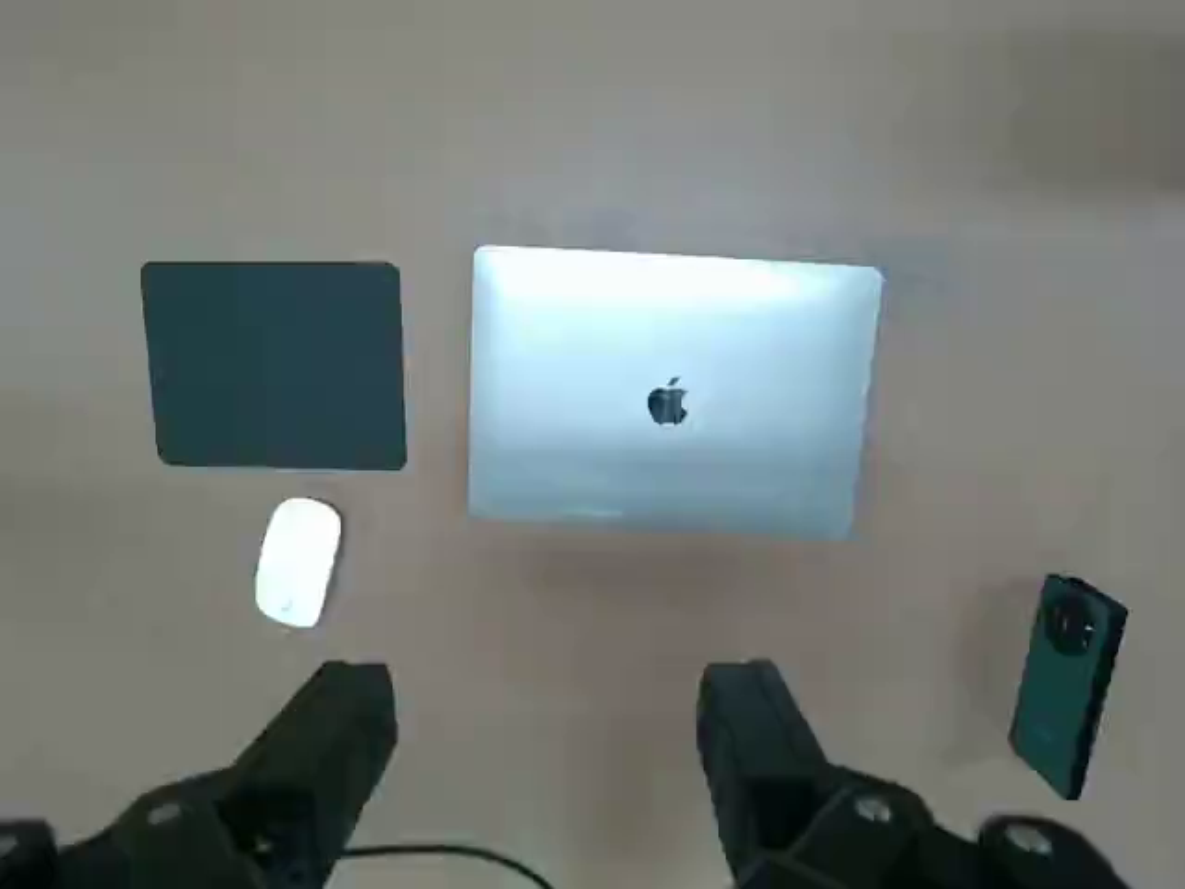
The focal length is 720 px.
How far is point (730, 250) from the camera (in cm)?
54.1
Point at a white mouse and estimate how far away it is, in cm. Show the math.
Position in the image: (299, 554)
Endpoints: (261, 553), (332, 569)
Span in pixels = √((332 − 261)² + (569 − 553)²) = 73 px
Physical span ≈ 6.0 cm
Distance = focal length × physical span / span in pixels = 720 × 6.0 / 73 = 59.2 cm
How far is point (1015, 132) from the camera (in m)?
0.518
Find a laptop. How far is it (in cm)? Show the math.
Position in the image: (673, 393)
Endpoints: (470, 380), (866, 404)
Span in pixels = √((866 − 470)² + (404 − 380)²) = 397 px
Physical span ≈ 30.5 cm
Distance = focal length × physical span / span in pixels = 720 × 30.5 / 397 = 55.3 cm
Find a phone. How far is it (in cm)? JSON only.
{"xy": [1080, 621], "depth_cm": 53.7}
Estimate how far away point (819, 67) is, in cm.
51.6
